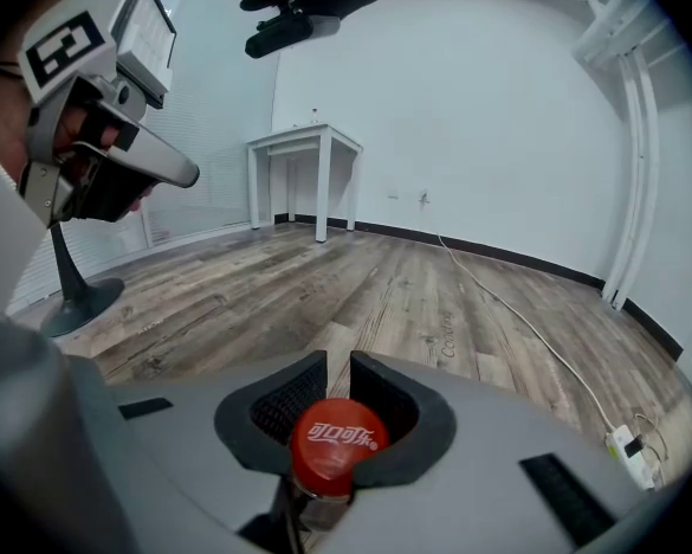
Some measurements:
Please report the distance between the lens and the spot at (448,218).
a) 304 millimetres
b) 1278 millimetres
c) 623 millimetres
b
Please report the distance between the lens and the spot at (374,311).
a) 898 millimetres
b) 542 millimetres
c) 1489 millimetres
b
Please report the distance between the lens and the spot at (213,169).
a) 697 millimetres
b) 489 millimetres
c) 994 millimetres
c
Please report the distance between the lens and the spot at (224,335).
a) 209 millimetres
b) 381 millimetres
b
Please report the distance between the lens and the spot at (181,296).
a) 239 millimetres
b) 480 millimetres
b
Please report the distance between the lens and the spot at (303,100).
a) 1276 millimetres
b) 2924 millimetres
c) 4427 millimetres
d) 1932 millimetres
a
